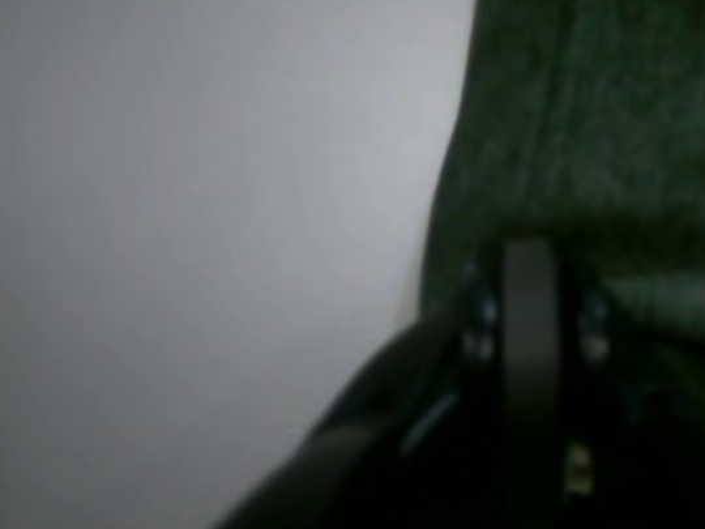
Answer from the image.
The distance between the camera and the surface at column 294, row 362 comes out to 12.9 centimeters.
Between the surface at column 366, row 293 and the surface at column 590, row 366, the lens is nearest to the surface at column 590, row 366.
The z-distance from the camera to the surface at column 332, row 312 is 12.8 centimeters.
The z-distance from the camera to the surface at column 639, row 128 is 11.5 centimeters.
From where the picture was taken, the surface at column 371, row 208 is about 13.0 centimeters away.
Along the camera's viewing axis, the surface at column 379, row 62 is 13.4 centimeters out.
